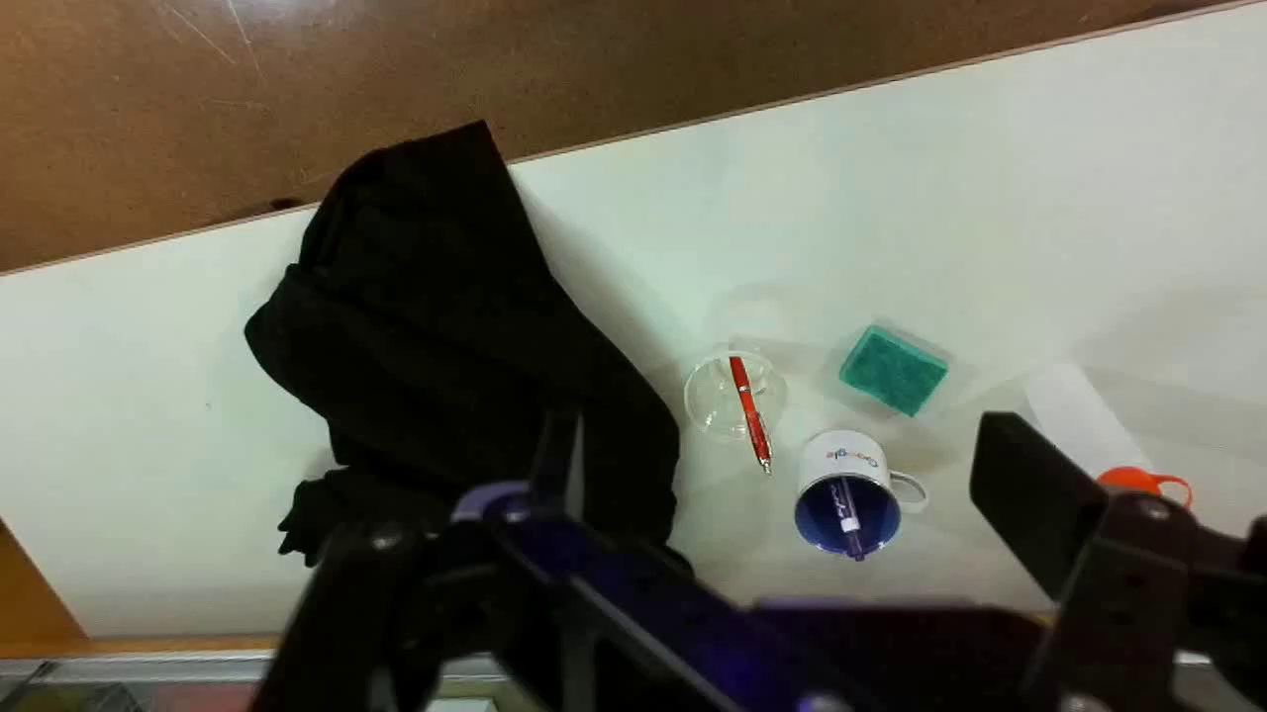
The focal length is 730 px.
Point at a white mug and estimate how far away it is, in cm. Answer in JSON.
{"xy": [839, 458], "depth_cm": 69.4}
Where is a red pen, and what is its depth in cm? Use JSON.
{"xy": [749, 409], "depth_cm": 68.2}
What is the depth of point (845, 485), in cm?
67.6
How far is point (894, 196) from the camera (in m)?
0.627
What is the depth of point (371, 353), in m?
0.704
